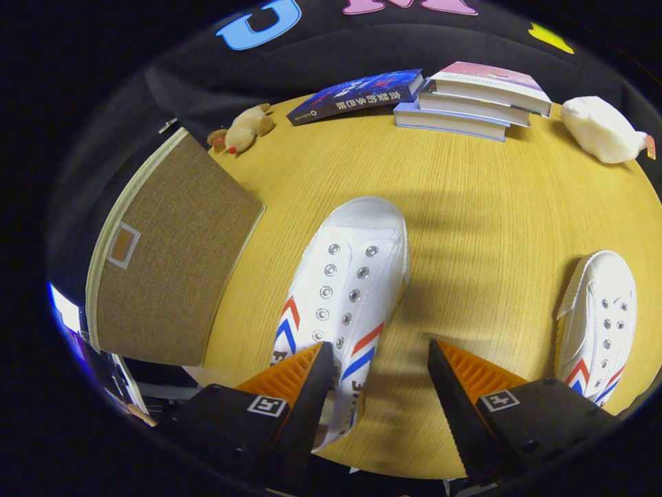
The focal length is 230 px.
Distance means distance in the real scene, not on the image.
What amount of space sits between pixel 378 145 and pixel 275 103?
0.723m

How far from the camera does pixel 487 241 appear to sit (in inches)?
6.41

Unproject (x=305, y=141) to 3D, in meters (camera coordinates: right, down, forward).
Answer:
(-0.056, -0.224, 0.373)

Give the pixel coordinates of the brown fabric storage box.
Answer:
[167,262]

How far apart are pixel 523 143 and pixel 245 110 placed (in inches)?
40.14

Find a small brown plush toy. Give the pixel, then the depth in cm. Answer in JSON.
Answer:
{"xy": [243, 130], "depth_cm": 44.6}

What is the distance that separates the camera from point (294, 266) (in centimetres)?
23.3

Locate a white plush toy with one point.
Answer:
[602,128]

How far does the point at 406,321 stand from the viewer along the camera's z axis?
162 mm

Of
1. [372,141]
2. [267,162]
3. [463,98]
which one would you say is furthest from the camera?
[267,162]

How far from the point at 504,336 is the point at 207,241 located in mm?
301

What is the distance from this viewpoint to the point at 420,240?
7.53 inches

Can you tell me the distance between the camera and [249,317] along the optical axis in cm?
22.8

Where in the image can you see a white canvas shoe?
[347,276]

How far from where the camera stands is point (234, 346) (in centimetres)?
21.8

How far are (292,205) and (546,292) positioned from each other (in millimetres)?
299

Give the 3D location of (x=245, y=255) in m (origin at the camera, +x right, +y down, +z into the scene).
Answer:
(-0.112, 0.009, 0.278)

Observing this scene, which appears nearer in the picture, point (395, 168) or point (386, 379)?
point (386, 379)

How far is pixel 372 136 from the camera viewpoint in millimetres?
305

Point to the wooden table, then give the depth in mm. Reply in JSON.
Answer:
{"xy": [485, 207], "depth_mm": 179}

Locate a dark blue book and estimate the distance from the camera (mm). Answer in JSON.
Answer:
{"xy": [357, 95], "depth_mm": 301}

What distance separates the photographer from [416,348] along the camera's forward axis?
0.147 meters

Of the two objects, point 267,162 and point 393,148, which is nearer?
point 393,148
